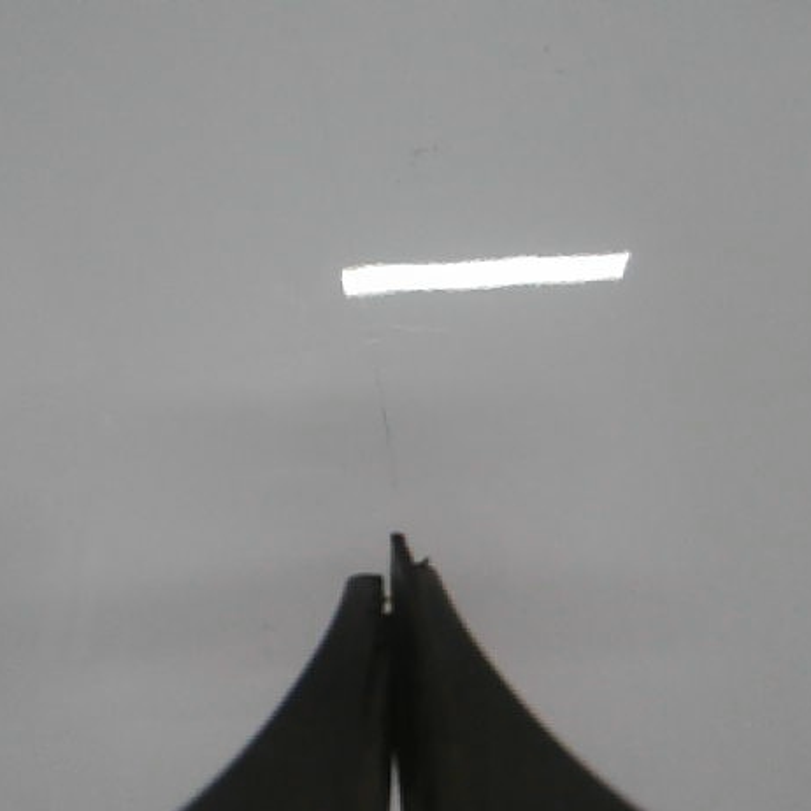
Moving right, would the whiteboard at (88,492) be retreating from the gripper? No.
Would moving the gripper ahead by 40 cm leave its fingertips short of the whiteboard at (88,492)? No.
